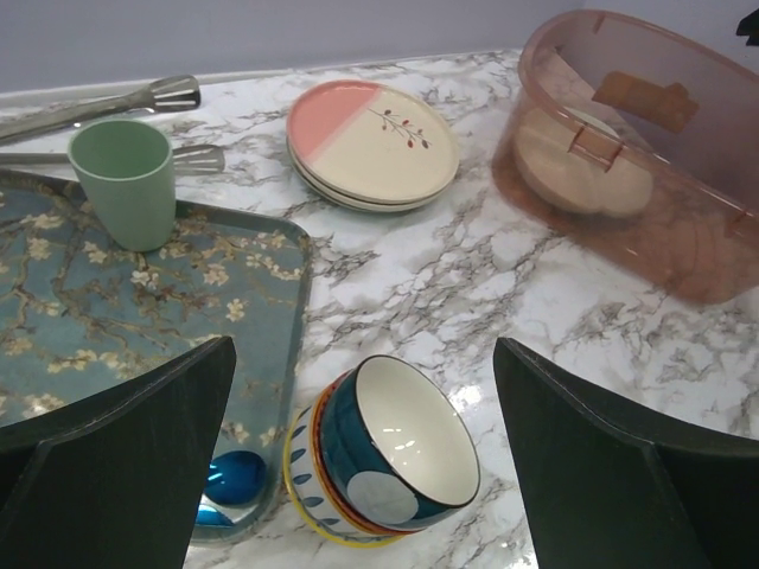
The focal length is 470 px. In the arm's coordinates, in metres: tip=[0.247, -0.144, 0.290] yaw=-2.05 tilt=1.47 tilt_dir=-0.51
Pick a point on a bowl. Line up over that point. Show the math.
Bowl: at (399, 455)
Going straight down, the gripper lands at: (312, 474)
Offset right in the picture ≈ 0.047 m
Offset up in the picture ≈ 0.005 m
Picture right, in the arm's axes = (cos(yaw), sin(yaw)) = (cos(-2.05), sin(-2.05)) = (-0.461, -0.887)
Picture up, in the arm's axes = (-sin(yaw), cos(yaw)) = (0.887, -0.461)
Move = offset right × picture right + offset up × picture up = 0.047 × (-0.461, -0.887) + 0.005 × (0.887, -0.461) = (-0.017, -0.044) m
Target = tip + move = (0.247, -0.144) + (-0.017, -0.044) = (0.230, -0.188) m
Distance to move = √((-0.017)² + (-0.044)²) = 0.047 m
Lined up before the move (within 0.02 m)? 0.047 ≥ 0.02, so no
